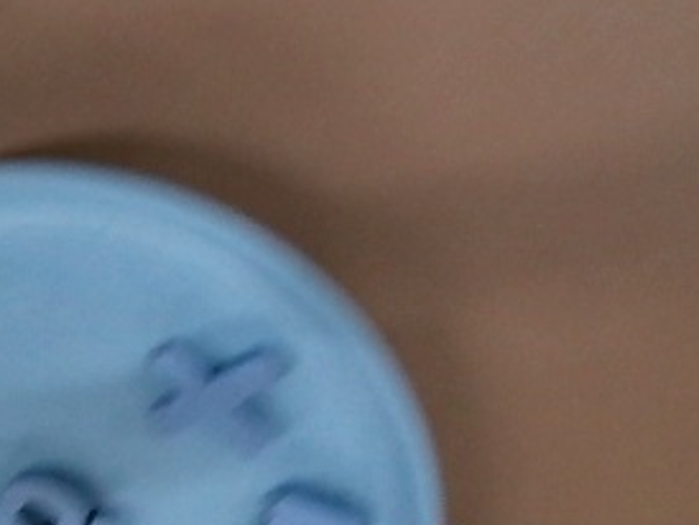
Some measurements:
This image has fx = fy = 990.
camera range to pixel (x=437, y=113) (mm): 247
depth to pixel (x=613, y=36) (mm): 244
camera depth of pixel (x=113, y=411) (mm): 261
